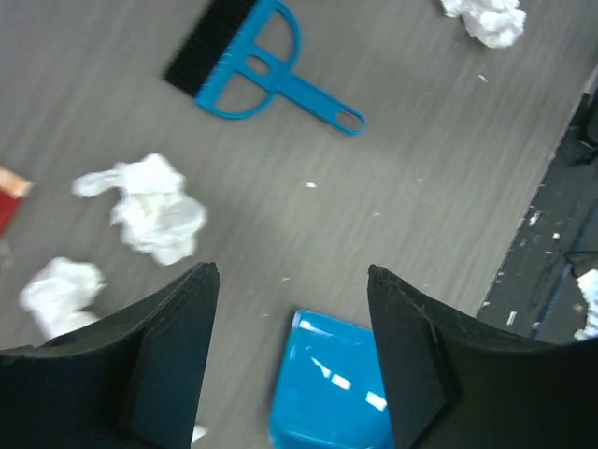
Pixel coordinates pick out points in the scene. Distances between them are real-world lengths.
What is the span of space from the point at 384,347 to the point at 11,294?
288 millimetres

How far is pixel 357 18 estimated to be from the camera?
1.016 feet

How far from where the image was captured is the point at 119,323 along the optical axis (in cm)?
8.7

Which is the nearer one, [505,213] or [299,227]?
[299,227]

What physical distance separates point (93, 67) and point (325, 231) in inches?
8.71

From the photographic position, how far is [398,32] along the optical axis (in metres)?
0.315

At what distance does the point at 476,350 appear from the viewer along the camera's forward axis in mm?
61

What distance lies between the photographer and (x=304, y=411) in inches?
12.02

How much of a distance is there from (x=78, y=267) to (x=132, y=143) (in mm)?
102

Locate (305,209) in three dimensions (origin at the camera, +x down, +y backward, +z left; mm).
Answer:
(-15, -305, -4)

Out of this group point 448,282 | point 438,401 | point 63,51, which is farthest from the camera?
point 448,282

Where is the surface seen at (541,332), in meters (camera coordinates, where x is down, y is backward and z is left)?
(0.099, -0.339, -0.226)

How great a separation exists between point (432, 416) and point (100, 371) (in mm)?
66

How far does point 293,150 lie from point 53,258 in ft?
0.669

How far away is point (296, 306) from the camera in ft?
1.003

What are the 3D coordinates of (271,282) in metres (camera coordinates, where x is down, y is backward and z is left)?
(0.046, -0.302, 0.023)

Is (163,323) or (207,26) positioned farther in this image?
(207,26)

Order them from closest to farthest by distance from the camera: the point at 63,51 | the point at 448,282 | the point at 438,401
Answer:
1. the point at 438,401
2. the point at 63,51
3. the point at 448,282

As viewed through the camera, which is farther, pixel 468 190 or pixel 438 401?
pixel 468 190

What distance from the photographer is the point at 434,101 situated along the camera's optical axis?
32.1 cm

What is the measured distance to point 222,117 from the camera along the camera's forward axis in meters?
0.293

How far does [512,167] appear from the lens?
1.097ft

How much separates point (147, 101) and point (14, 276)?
0.166m
